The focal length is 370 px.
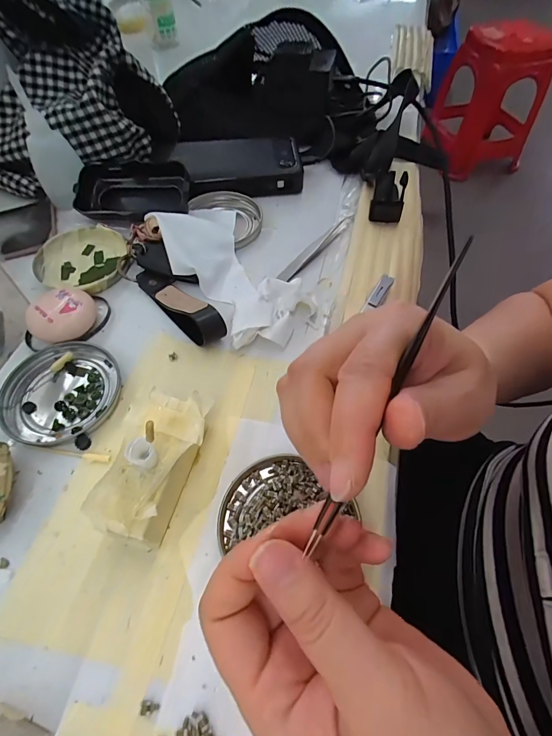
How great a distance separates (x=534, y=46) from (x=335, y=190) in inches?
73.39

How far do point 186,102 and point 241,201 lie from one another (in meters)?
0.14

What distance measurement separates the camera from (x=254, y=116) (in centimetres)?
43.2

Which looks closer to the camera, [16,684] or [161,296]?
[16,684]

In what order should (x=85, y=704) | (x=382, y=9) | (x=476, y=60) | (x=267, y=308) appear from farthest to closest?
(x=476, y=60), (x=382, y=9), (x=267, y=308), (x=85, y=704)

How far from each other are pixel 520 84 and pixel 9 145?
80.32 inches

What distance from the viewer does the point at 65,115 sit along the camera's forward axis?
0.34 meters

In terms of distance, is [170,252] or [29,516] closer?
[29,516]

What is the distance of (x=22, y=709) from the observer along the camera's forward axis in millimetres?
172

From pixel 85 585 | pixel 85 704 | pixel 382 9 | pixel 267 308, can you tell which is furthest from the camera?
pixel 382 9

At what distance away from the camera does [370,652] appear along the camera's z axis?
11.3 centimetres

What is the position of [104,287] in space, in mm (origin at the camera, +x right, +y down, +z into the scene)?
(-146, -68, 313)

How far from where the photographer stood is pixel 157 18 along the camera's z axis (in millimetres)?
578

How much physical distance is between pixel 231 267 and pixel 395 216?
0.534 ft

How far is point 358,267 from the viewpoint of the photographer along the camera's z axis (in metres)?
0.32

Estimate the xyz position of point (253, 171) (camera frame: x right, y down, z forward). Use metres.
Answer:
(-0.022, -0.196, 0.367)

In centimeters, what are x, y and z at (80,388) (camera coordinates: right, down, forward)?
(-14.0, 1.5, 26.3)

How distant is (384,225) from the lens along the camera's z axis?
0.35 metres

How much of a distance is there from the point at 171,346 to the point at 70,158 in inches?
8.57

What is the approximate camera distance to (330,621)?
0.12 metres

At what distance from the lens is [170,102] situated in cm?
39.7

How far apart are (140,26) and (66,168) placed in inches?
18.47

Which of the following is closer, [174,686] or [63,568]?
[174,686]
